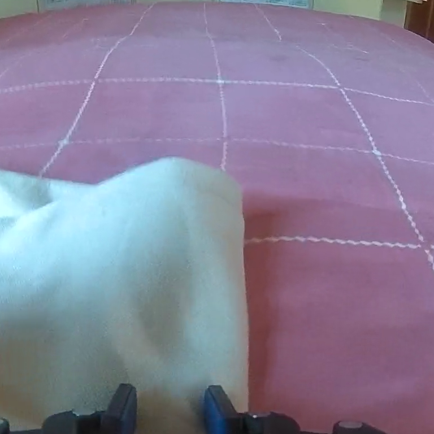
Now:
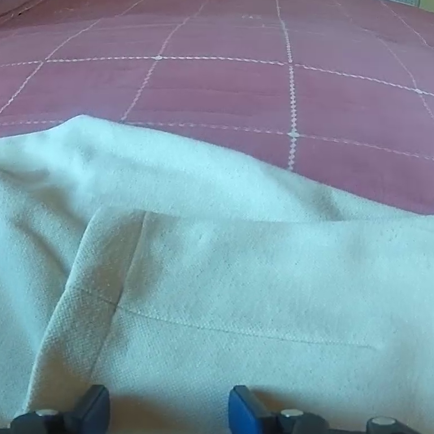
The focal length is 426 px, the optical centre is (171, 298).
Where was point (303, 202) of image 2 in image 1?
[18, 195]
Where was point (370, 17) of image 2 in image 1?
[230, 22]
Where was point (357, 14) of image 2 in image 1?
[216, 21]
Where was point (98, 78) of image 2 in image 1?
out of view
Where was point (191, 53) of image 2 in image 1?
[16, 84]
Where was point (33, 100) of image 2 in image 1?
out of view
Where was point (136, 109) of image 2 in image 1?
out of view
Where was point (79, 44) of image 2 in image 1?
out of view
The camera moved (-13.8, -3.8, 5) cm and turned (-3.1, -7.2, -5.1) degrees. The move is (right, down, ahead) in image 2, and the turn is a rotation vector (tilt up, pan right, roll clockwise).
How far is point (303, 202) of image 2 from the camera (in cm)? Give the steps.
Same point in image 1: (18, 195)
Lens distortion: too large to triangulate
Depth by eye ≈ 23.2 cm
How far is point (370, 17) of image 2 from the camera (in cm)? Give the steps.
Same point in image 1: (230, 22)
Lens distortion: too large to triangulate
Depth by eye ≈ 66.3 cm
